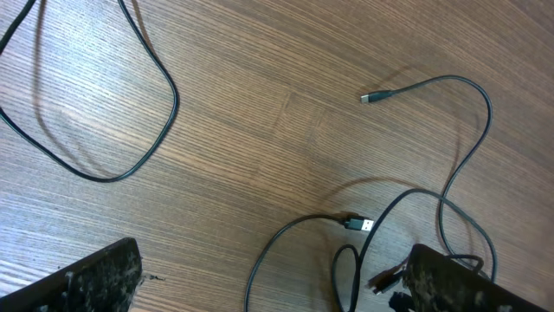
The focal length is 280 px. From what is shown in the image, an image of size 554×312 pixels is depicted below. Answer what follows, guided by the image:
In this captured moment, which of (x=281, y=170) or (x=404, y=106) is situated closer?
(x=281, y=170)

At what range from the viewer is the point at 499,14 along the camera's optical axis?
29.6 centimetres

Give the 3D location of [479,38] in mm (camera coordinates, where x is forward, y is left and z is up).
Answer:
(294, -213, 125)

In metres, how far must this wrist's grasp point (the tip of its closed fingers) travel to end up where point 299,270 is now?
0.203

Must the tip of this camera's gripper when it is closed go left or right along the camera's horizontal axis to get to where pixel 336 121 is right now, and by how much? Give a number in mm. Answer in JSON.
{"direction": "right", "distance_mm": 57}

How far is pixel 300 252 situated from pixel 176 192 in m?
0.133

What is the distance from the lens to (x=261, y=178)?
0.261 meters

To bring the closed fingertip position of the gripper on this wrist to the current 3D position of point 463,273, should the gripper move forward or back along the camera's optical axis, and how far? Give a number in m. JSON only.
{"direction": "back", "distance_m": 0.024}

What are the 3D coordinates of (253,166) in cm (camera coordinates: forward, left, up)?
(25.8, 2.2, -0.9)

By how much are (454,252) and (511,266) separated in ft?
0.296

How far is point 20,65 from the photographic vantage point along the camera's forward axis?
0.691ft

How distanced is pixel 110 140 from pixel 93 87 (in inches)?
1.72

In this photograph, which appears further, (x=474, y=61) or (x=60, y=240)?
(x=474, y=61)

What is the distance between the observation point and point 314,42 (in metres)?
0.257

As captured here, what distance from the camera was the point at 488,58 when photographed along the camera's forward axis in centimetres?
29.9

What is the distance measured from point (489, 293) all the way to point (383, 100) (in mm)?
240

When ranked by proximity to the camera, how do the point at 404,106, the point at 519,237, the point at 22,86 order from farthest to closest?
the point at 519,237 > the point at 404,106 > the point at 22,86

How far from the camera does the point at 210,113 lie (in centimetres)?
24.5

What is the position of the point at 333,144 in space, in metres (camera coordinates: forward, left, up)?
(0.272, -0.054, 0.012)

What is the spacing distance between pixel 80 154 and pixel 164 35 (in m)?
0.119

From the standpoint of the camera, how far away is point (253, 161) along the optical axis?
25.7 centimetres

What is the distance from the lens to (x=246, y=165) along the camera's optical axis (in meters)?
0.256

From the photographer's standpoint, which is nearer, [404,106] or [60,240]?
[60,240]

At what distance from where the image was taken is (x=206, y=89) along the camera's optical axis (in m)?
0.242

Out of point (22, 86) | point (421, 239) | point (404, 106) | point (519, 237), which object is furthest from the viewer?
point (519, 237)

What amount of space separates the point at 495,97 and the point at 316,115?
211 millimetres

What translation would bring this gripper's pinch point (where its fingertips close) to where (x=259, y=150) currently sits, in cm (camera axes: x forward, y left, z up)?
(16.2, 1.6, 3.9)
